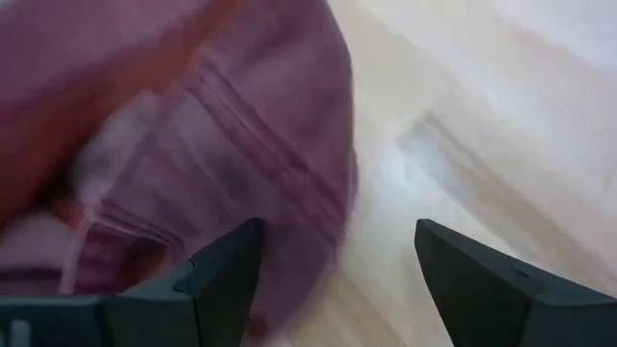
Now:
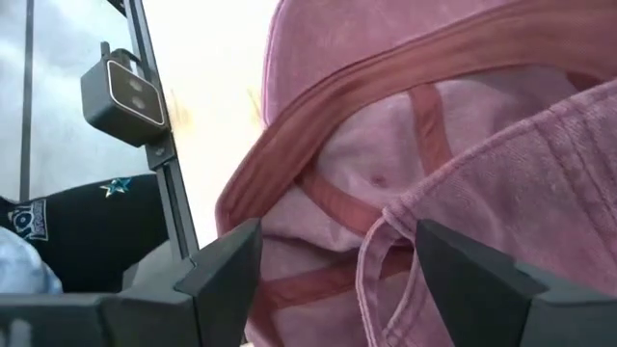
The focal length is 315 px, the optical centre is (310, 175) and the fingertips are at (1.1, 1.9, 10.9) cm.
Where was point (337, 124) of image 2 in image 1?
[89, 133]
